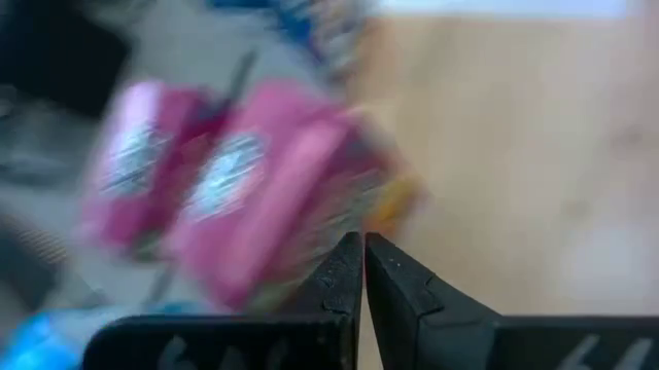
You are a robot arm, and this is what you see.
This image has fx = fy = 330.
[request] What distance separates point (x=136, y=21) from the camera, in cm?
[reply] 212.3 cm.
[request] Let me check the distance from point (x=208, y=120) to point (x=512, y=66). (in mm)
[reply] 176 mm.
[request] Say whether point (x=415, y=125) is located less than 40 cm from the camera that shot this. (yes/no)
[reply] Yes.
